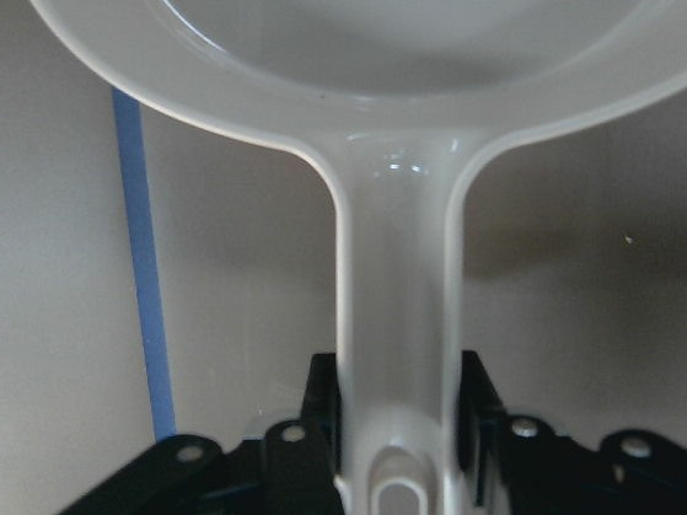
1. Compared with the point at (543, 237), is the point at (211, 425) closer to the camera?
No
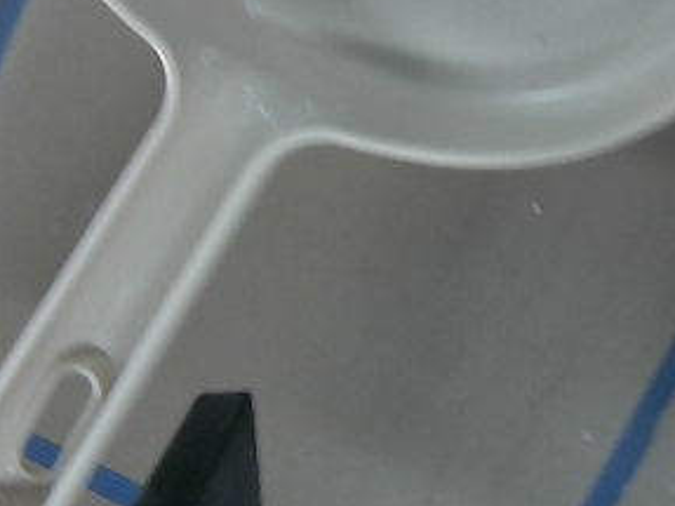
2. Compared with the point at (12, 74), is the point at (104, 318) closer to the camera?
Yes
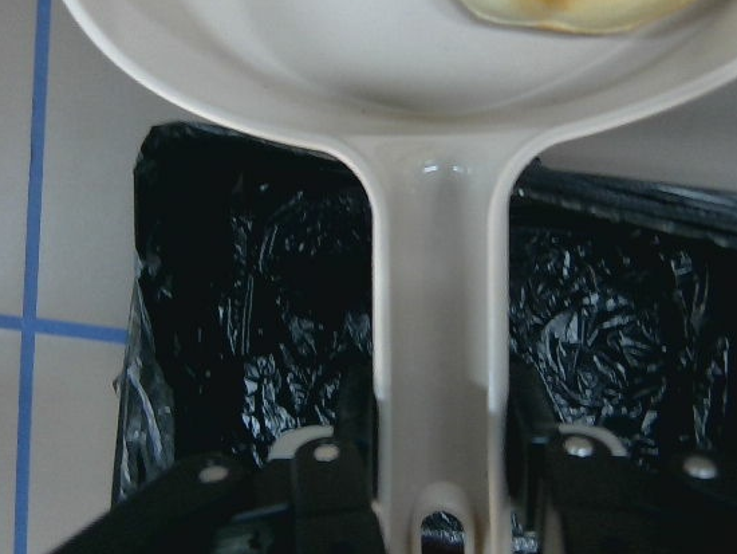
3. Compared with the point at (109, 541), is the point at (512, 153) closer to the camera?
No
